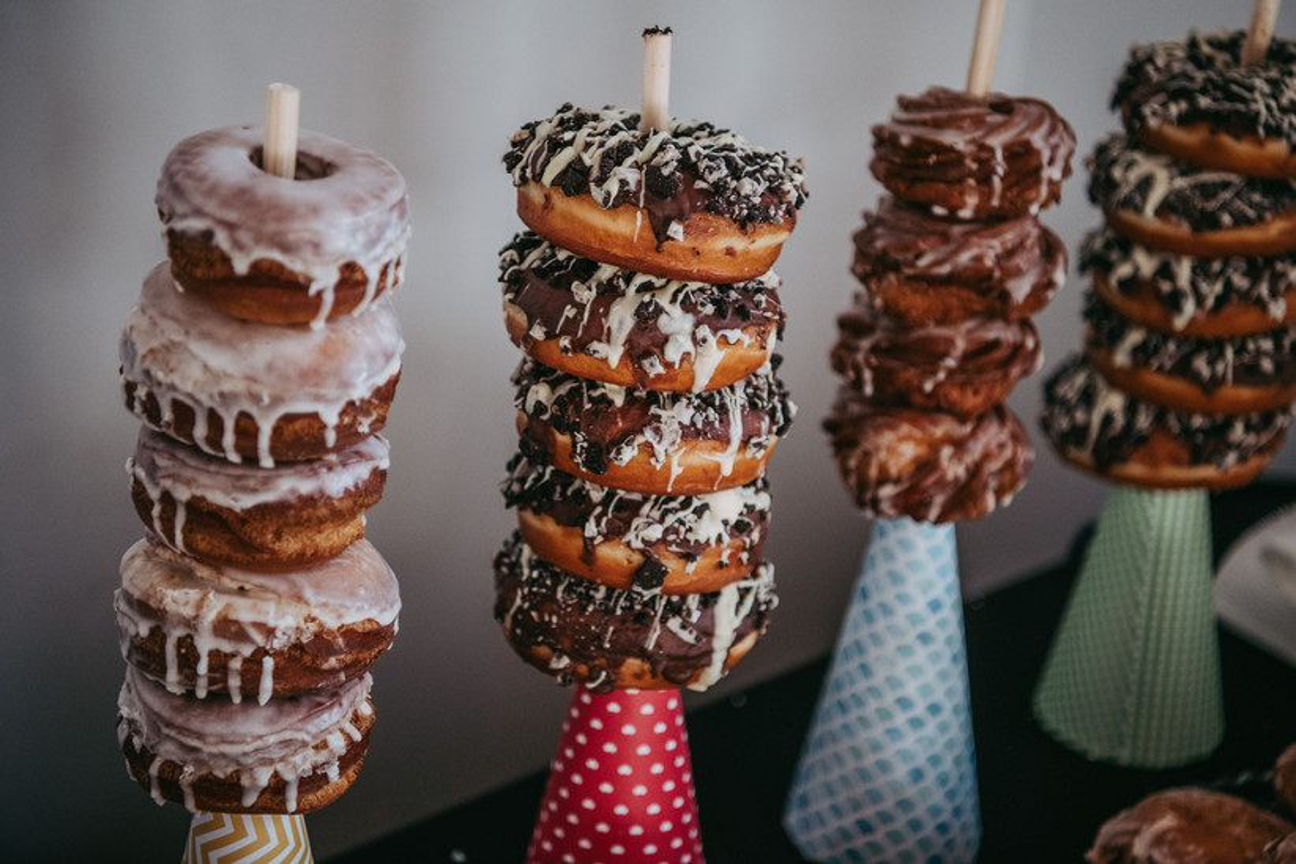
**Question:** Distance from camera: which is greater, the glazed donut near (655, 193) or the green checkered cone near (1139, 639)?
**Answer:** green checkered cone

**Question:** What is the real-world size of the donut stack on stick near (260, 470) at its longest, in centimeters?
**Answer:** 21.6

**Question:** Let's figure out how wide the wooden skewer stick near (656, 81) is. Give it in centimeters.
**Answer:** 0.8

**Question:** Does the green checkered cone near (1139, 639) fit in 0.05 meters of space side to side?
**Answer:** No

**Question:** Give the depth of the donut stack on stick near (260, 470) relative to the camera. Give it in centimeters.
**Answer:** 61.4

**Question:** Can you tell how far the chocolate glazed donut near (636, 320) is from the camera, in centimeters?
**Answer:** 65.8

